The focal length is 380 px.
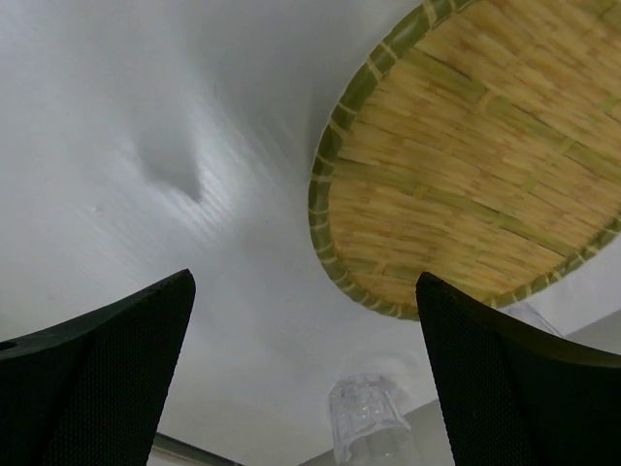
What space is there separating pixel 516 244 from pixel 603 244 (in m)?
0.048

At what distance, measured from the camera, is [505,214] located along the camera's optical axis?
193 mm

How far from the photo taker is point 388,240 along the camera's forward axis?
18.3cm

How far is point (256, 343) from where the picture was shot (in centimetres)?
23.3

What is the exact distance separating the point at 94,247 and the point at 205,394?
139mm

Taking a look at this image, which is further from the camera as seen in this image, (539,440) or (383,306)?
(383,306)

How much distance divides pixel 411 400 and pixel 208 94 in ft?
0.966

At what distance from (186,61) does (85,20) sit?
0.031 m

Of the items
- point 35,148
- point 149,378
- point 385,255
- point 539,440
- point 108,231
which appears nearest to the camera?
point 539,440

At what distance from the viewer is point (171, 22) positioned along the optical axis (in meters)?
0.122

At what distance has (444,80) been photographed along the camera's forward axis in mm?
140

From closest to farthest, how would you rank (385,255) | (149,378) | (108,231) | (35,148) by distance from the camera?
(149,378) < (35,148) < (108,231) < (385,255)

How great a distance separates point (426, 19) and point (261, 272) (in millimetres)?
134

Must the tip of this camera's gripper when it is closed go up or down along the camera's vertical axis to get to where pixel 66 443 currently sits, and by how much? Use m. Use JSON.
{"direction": "down", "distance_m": 0.024}

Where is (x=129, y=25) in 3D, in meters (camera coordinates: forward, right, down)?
(0.120, -0.060, -0.065)

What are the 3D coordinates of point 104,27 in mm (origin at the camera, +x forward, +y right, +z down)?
(119, -68, -64)

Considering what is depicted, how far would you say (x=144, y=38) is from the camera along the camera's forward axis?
123mm

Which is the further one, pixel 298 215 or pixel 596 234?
pixel 596 234

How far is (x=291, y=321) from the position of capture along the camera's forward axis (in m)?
0.227

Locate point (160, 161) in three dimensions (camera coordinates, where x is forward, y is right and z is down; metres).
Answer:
(0.150, -0.063, -0.027)

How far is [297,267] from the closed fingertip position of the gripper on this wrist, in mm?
51

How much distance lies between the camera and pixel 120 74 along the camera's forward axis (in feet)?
0.420

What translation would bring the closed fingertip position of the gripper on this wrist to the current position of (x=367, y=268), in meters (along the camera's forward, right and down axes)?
(0.038, 0.029, 0.000)

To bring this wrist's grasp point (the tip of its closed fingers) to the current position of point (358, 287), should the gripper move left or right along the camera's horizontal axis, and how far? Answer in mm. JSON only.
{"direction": "right", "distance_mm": 25}

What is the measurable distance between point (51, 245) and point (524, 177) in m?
0.218

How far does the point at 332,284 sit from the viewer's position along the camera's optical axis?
0.214 metres

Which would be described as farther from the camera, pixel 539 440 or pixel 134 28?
pixel 134 28
